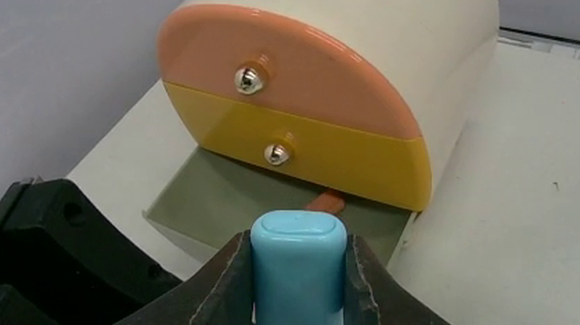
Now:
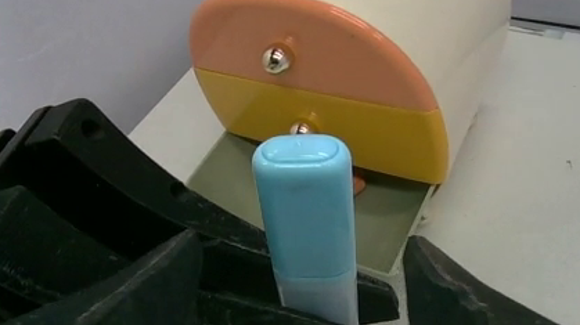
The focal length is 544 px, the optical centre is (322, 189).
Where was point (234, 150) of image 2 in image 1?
[207, 165]
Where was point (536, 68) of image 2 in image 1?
[523, 82]
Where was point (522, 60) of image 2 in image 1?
[509, 73]
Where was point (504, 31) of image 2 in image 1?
[492, 43]
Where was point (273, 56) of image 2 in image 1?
[245, 75]
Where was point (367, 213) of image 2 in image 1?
hidden
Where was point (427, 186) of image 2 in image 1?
[408, 212]
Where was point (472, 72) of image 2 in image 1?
[458, 93]
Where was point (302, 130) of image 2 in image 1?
[277, 152]
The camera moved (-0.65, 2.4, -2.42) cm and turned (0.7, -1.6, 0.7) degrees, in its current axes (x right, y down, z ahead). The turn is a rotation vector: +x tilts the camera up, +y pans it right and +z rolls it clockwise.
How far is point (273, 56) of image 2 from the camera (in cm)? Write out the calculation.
In image 1: (245, 75)
Lens distortion: small
Without the rotation = (245, 75) rotated by (-0.7, 1.6, -0.7) degrees = (259, 83)
Disparity in y = 83 - 56 = 27 px
Pixels from centre = 83 - 189 = -106 px
Depth = (focal length * move down - pixels from centre * move ahead) / disparity = (544 * 2.4 - (-106) * (-2.42)) / 27 = (1305.6 - 256.52) / 27 = 1049.08 / 27 = 38.9 cm
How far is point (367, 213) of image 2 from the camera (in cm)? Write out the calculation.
In image 1: hidden, so can't triangulate
Depth by eye ~ 51.7 cm
